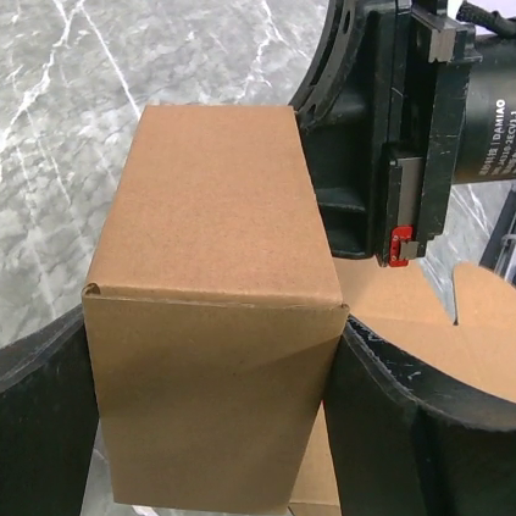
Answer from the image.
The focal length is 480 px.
I'm about to grab the box at (215, 309). How wide is it? (in mm) Just the number.
56
What size is the box at (215, 309) along its longest edge? (in mm) Just the number.
129
